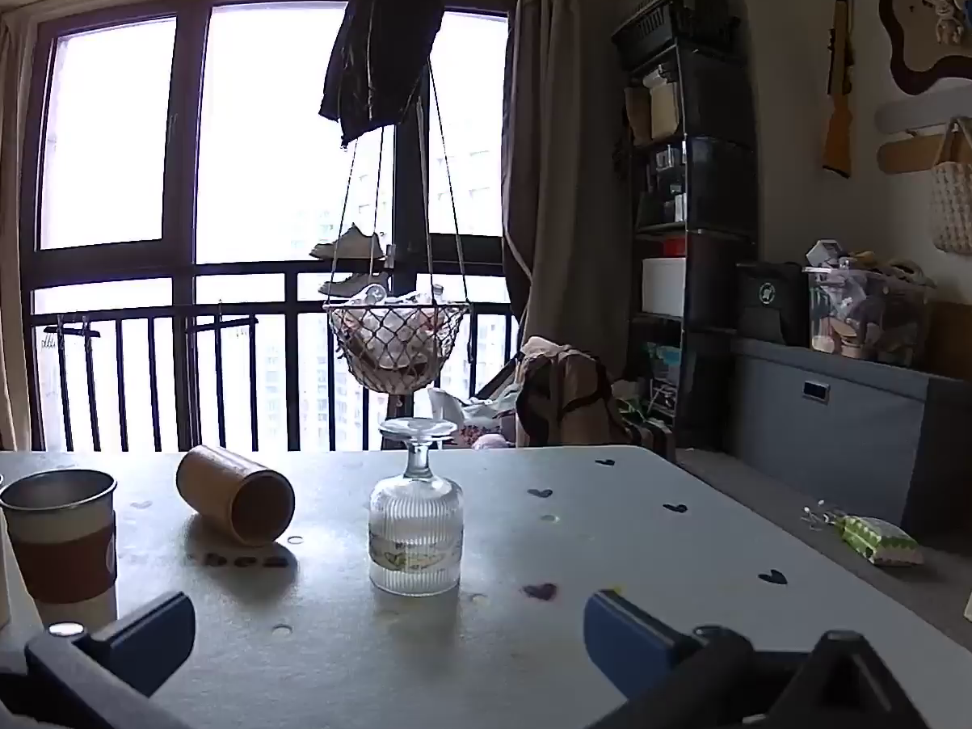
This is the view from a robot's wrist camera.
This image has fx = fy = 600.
[INFO] farthest of the grey table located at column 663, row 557 and the green packet: The green packet
[INFO] the tan bamboo cup width estimate: 6.7 centimeters
